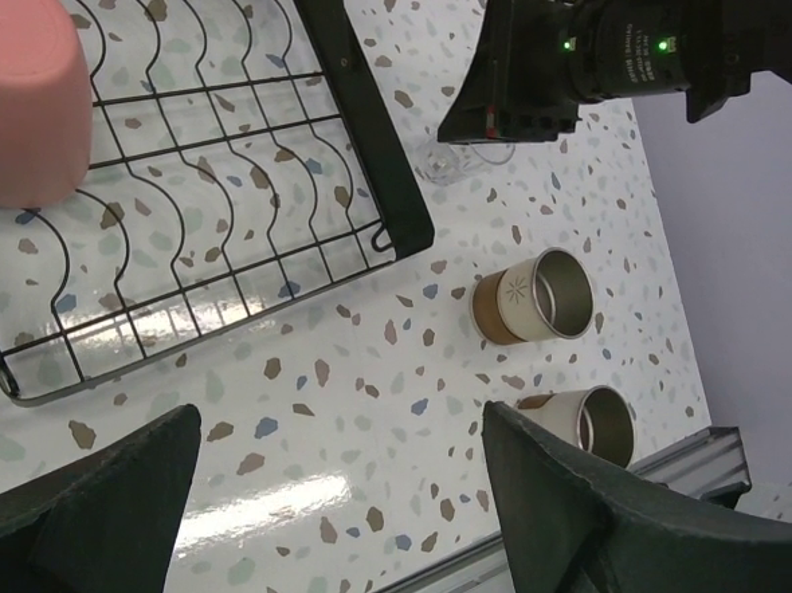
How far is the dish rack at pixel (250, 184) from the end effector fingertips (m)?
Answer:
around 0.287 metres
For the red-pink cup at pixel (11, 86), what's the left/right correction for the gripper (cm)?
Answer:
left by 13.3 centimetres
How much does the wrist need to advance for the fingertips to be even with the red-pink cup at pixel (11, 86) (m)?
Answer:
around 0.127 metres
